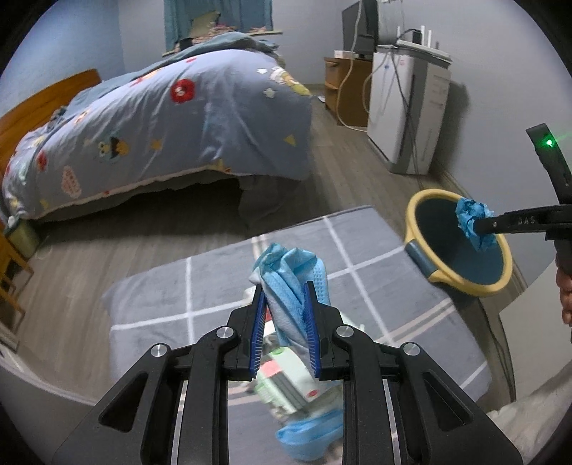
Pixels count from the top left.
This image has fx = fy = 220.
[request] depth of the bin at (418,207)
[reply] Approximately 37.6 centimeters.
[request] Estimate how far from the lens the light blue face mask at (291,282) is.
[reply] I'd estimate 11.5 centimeters.
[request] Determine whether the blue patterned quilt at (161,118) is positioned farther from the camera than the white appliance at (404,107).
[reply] no
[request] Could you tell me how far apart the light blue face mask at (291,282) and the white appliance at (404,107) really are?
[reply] The distance is about 93.2 centimeters.
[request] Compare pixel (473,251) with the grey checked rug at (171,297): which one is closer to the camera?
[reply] That would be the grey checked rug at (171,297).
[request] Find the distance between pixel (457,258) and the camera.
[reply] Estimated at 43.5 centimeters.
